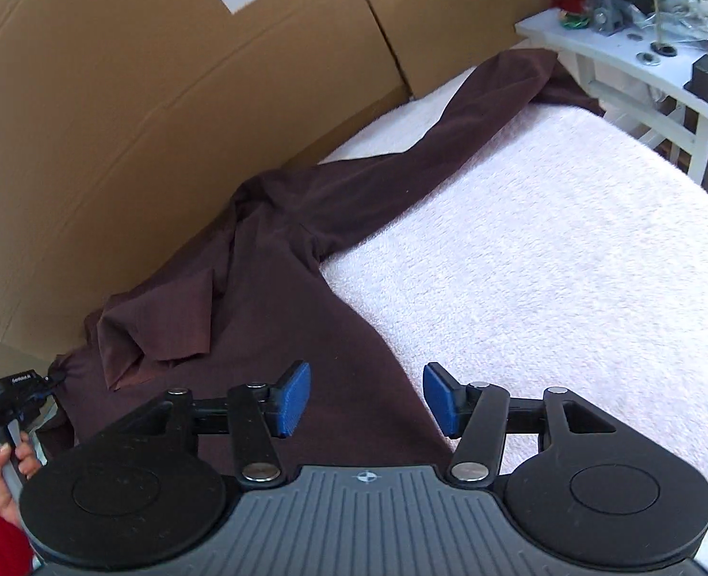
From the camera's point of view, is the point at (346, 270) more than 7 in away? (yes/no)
Yes.
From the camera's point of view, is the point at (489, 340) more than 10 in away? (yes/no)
No.
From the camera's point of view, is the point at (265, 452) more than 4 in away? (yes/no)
No.
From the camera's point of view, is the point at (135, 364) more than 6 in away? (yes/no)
Yes.
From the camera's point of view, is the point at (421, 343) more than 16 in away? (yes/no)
No.
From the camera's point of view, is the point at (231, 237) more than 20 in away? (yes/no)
No.
